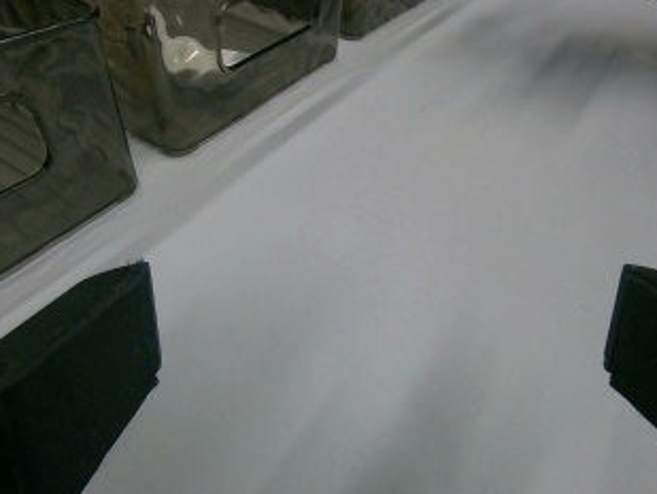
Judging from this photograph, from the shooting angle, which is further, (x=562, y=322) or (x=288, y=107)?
(x=288, y=107)

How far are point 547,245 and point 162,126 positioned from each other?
18.4cm

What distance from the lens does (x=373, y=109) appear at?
27.1 centimetres

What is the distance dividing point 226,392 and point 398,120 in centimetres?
18.3

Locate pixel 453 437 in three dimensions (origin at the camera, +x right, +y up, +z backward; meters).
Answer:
(0.039, -0.059, -0.142)

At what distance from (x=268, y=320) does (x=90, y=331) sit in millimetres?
99

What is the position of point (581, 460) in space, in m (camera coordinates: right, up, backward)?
(0.079, -0.066, -0.140)

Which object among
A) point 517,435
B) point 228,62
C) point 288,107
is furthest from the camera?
point 288,107

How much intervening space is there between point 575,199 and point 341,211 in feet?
0.395

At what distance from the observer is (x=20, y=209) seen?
16.5 centimetres

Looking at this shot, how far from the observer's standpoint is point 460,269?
0.190m

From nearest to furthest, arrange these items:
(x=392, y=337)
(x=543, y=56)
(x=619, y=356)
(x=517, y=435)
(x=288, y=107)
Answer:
(x=619, y=356) < (x=517, y=435) < (x=392, y=337) < (x=288, y=107) < (x=543, y=56)

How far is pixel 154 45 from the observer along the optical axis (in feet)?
0.607

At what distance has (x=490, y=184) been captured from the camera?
0.231m

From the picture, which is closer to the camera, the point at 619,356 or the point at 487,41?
the point at 619,356

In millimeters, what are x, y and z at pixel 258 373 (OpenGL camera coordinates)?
(-23, -42, -152)

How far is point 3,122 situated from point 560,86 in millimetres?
335

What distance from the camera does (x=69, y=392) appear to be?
6.6cm

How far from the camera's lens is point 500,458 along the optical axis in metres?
0.139

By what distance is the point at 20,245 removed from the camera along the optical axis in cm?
17.1

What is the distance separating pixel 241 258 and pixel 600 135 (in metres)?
0.228

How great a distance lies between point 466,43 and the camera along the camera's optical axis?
346 millimetres

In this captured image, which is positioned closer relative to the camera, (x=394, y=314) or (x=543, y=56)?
(x=394, y=314)
